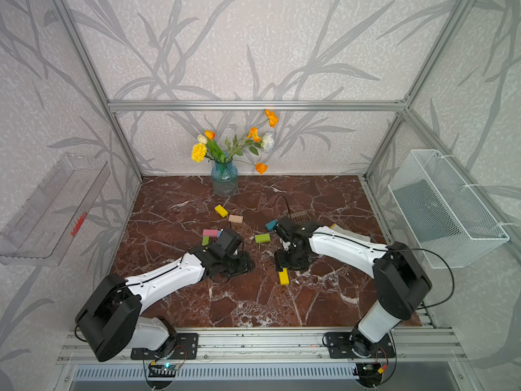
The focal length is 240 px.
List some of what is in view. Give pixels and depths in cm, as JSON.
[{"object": "artificial flower bouquet", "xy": [204, 149], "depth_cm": 92.4}, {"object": "yellow block near vase", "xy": [219, 209], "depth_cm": 109.2}, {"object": "tan wooden block", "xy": [233, 219], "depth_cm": 105.9}, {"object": "blue glass vase", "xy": [224, 176], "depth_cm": 105.9}, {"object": "white wire mesh basket", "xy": [461, 235], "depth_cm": 60.9}]
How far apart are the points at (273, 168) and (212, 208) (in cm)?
38.9
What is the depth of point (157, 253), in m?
0.959
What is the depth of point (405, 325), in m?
0.798
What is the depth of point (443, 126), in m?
0.818
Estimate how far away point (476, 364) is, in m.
0.720
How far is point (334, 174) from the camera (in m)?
1.268
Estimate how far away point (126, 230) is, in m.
1.033
